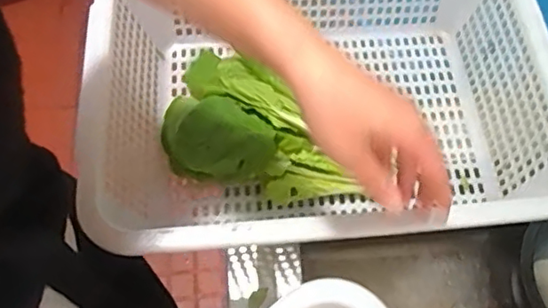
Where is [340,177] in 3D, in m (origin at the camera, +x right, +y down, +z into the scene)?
(0.069, 0.024, 0.612)

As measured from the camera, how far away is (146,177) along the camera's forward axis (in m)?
0.603

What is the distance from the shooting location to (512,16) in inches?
24.16

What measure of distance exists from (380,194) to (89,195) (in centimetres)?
24.3

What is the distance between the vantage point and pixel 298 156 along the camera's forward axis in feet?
2.016

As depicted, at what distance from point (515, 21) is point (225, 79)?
0.314 metres

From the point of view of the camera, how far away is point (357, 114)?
0.356 metres

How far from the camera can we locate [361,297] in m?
0.437

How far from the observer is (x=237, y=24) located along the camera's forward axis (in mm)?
368

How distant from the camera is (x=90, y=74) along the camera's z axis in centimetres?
55.5

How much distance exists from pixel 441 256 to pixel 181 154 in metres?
0.437

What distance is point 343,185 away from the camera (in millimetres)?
612

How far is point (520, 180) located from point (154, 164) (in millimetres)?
376

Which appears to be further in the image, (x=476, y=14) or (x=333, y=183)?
(x=476, y=14)

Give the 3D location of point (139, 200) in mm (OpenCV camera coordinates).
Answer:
(-125, 43, 574)

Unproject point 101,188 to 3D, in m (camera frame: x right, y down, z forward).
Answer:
(-0.143, 0.028, 0.512)

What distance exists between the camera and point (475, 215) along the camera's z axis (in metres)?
0.490

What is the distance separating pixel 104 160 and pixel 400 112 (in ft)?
0.933

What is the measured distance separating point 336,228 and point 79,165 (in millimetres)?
217
